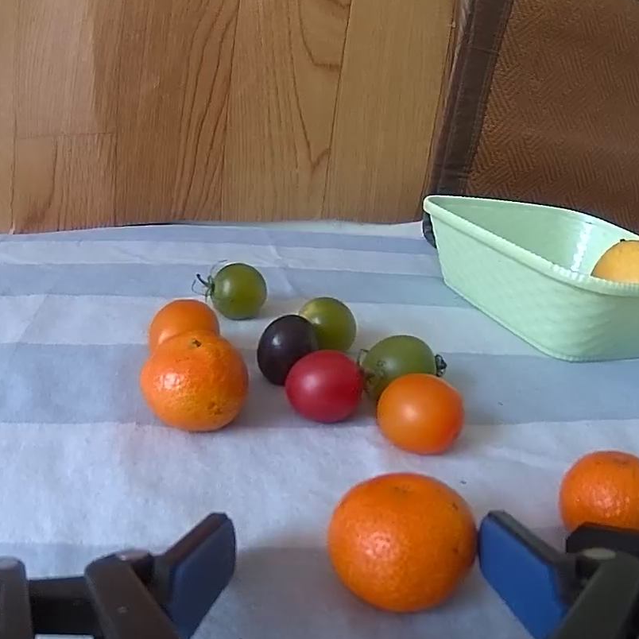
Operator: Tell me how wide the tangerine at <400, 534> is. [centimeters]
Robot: 3.9 cm
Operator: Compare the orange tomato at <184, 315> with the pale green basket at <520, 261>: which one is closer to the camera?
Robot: the orange tomato
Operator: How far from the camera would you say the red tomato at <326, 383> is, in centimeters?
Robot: 21.9 cm
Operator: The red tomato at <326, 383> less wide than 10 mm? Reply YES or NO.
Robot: NO
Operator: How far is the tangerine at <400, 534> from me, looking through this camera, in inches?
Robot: 5.7 in
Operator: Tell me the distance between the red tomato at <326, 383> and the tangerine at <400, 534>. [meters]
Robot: 0.086 m
